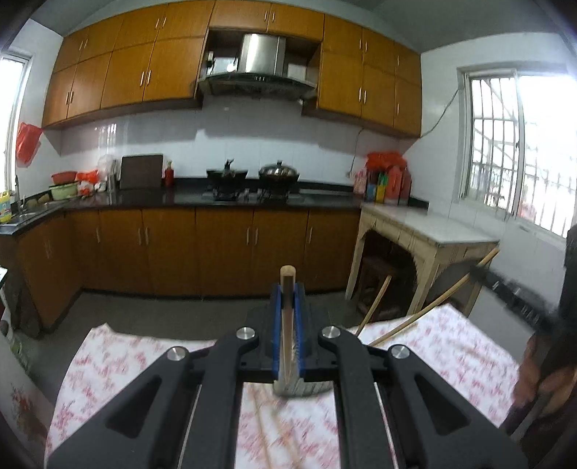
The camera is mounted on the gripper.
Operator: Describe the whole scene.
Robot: This is a kitchen with brown wooden cabinets, a dark countertop and a range hood above two pots. In front is a table with a floral cloth, where wooden sticks stand up behind a dark gripper. A barred window is on the right.
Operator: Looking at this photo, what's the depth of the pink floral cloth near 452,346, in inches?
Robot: 19.4 inches
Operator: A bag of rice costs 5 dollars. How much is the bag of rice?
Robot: The bag of rice costs 5 dollars.
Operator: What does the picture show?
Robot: It shows a gripper over a cloth-covered table with wooden sticks on it, in a kitchen with brown cabinets.
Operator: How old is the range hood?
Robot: Can't tell from the photo.
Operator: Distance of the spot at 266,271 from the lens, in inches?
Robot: 64.1 inches
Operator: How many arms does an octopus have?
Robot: Eight arms.
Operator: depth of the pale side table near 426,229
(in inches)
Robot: 41.1 inches
